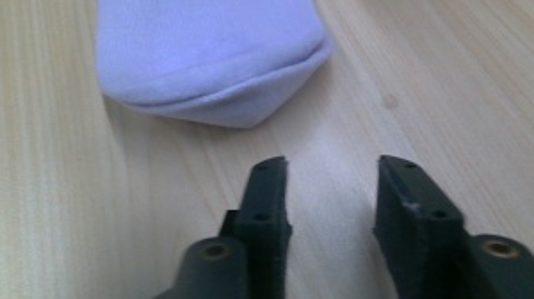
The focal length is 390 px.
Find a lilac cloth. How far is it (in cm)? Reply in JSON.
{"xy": [214, 41], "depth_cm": 13.0}
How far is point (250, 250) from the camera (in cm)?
7.1
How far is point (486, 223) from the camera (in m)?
0.12
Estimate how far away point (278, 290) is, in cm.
7.4
